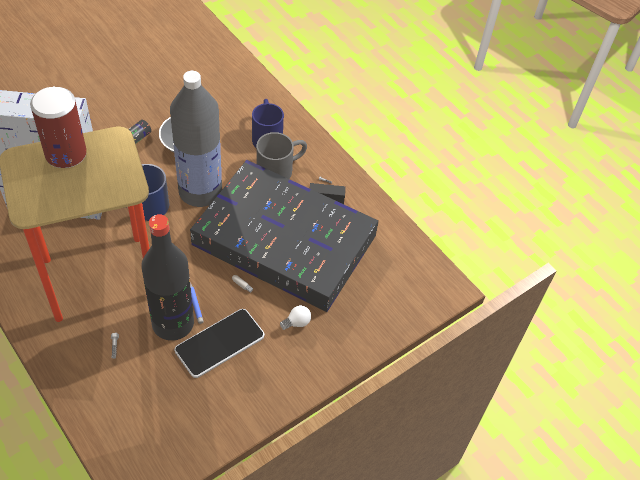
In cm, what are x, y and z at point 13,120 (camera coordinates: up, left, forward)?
(20.5, 52.5, 148.9)

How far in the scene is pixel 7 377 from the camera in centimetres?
219.4

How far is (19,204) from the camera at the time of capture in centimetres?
134.1

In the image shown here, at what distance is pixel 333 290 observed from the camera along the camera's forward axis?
1.579 metres

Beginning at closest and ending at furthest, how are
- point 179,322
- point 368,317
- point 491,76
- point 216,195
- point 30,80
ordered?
1. point 179,322
2. point 368,317
3. point 216,195
4. point 30,80
5. point 491,76

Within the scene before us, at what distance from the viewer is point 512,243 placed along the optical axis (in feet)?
8.353

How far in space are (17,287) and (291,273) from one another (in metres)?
0.506

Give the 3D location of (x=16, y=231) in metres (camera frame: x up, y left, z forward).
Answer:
(0.016, 0.585, 1.674)

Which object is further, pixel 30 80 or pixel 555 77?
pixel 555 77

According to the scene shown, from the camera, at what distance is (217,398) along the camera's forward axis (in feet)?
4.907

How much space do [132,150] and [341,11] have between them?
6.098 feet

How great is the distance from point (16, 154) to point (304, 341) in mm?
588

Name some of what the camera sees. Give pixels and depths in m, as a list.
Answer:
- can (58, 127): 1.310 m
- mug (277, 150): 1.803 m

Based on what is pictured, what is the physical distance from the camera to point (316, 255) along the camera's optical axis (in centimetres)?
162.2

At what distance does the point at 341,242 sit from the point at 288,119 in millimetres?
383

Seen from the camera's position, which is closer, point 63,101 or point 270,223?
point 63,101

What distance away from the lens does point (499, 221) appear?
8.502ft

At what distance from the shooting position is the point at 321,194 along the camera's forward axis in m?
1.708
